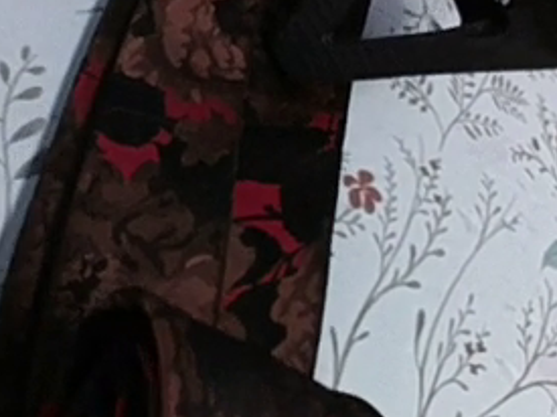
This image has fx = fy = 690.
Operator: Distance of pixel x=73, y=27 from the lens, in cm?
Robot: Close to 16.3cm.
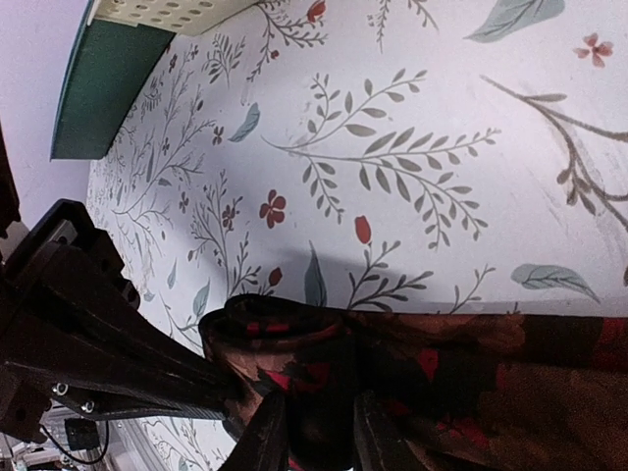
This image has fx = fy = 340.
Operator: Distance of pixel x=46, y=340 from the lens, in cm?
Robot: Close to 7.9cm.
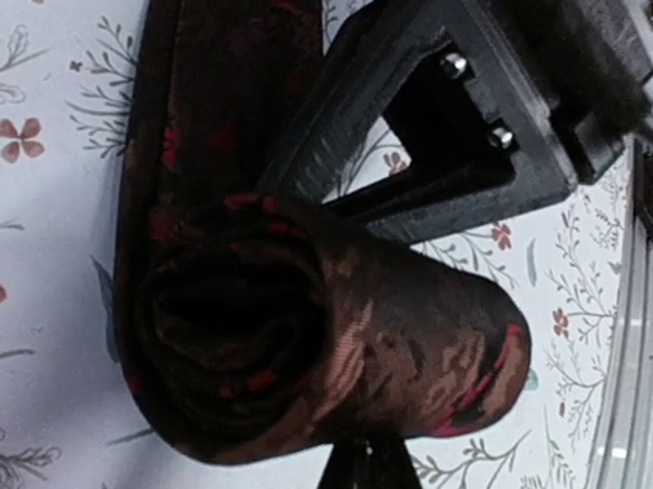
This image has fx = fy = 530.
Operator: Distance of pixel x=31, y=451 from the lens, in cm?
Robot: Close to 10.1cm.
